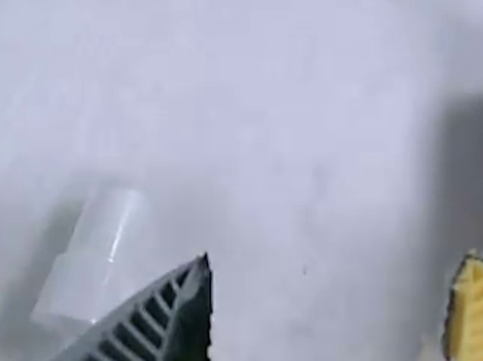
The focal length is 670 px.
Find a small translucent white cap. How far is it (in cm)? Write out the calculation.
Pixel: (97, 272)
Edge pixels: (70, 329), (139, 194)
Apparent size = √((139 - 70)² + (329 - 194)²) = 152 px
True size ≈ 4.4 cm
Depth = focal length × true size / apparent size = 670 × 4.4 / 152 = 19.4 cm
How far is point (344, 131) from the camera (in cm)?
23.1
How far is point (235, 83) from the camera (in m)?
0.232
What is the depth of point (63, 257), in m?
0.181
